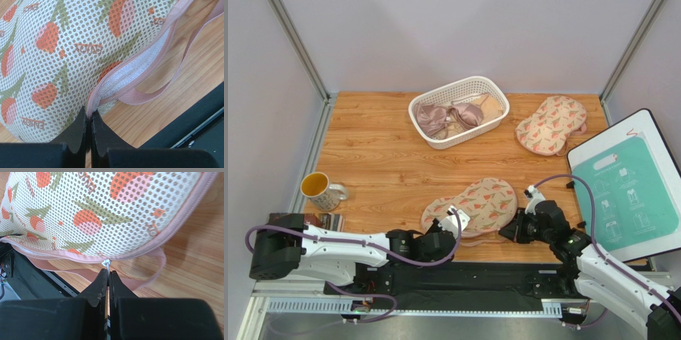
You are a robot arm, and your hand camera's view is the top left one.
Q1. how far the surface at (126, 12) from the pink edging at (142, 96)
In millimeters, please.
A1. ~83 mm

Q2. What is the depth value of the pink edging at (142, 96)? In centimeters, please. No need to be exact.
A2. 18 cm, roughly.

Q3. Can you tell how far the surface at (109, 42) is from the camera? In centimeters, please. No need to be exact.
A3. I'd say 14 cm.

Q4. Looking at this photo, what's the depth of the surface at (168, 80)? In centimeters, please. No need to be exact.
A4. It's about 19 cm away.

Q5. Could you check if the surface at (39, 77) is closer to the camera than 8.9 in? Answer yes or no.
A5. Yes.

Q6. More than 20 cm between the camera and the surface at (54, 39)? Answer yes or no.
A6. No.

